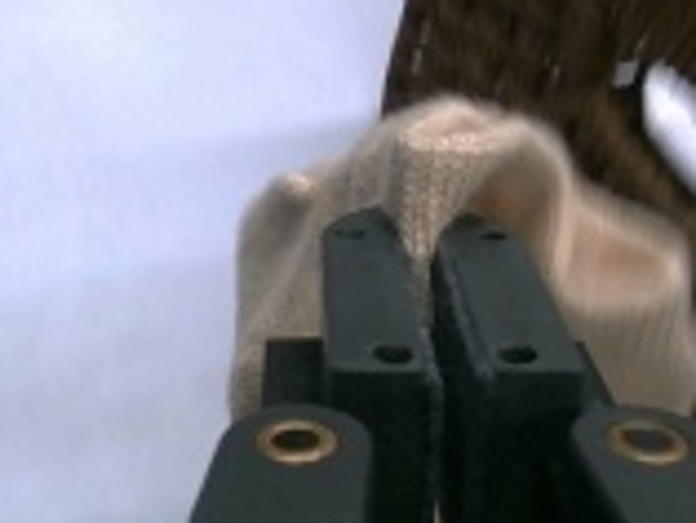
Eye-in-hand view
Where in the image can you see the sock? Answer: (525,201)
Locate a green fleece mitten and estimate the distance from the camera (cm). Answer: This image doesn't seem to have a green fleece mitten in it.
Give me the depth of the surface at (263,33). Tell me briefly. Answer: About 35.7 cm from the camera.
